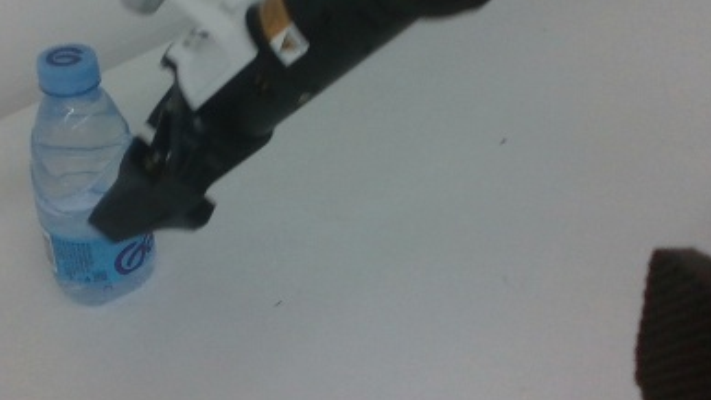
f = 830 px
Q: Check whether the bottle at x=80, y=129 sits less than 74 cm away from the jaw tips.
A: yes
